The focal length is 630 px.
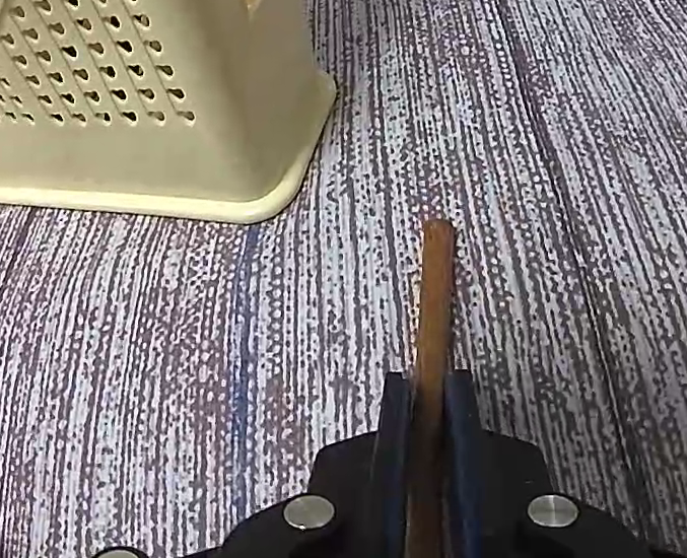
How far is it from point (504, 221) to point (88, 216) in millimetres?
125

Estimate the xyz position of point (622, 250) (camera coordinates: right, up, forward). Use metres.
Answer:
(0.067, 0.006, 0.139)

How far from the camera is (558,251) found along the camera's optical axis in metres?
0.143

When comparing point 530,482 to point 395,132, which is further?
point 395,132

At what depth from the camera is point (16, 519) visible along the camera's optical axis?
0.432 feet

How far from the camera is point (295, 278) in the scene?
153mm

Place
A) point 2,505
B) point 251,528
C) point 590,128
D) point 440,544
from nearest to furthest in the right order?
point 251,528
point 440,544
point 2,505
point 590,128

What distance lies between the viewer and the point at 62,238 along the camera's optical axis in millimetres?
181

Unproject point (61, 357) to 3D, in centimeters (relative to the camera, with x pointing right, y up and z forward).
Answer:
(-7.6, -2.2, 15.4)

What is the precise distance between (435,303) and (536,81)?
0.087m

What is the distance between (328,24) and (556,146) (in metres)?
0.100

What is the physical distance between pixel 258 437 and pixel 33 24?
107mm

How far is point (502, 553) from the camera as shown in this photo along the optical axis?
73mm

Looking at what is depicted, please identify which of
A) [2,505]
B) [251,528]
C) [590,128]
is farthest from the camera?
[590,128]

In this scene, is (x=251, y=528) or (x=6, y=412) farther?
(x=6, y=412)

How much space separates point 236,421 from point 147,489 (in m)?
0.026

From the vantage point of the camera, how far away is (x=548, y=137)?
0.536ft

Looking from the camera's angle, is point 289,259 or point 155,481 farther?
point 289,259

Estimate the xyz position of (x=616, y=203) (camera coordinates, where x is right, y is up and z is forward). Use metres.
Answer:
(0.069, 0.019, 0.147)

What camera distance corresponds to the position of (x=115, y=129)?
0.151 meters

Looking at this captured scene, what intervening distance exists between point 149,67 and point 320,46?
0.304 ft

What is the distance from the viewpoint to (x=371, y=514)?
0.268 feet

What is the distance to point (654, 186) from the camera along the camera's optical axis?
147 mm
